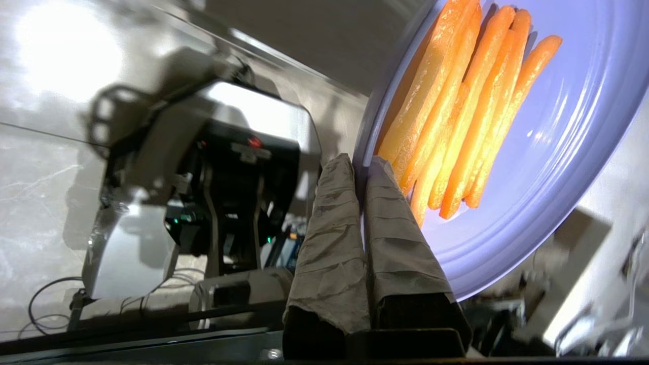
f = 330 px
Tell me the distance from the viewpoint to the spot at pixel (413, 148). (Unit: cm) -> About 13.8 cm.
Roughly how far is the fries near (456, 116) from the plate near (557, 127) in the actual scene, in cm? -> roughly 9.6 cm
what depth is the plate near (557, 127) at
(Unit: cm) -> Maybe 19.9 cm.
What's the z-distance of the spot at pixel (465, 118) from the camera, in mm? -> It's about 152 mm away.
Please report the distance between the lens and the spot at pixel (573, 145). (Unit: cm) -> The camera is 20.2 cm from the spot at pixel (573, 145).
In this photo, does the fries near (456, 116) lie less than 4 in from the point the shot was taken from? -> no
